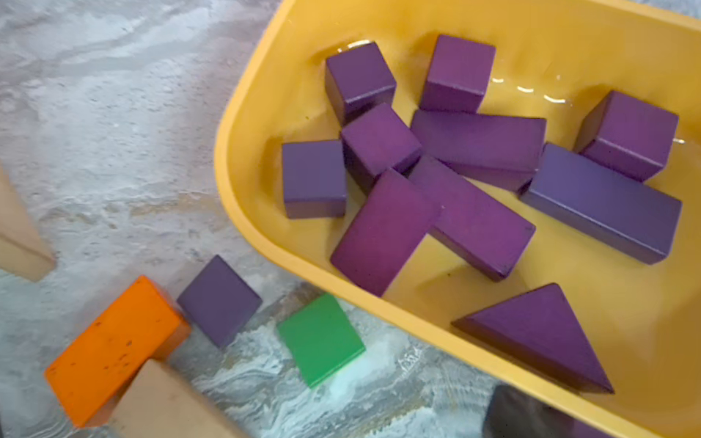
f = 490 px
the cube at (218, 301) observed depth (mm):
239
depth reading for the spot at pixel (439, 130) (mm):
275
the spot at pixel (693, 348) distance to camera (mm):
264
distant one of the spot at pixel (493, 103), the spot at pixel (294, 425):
spot at pixel (493, 103)
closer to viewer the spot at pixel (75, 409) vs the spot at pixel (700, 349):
spot at pixel (75, 409)
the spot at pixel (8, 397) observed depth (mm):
232
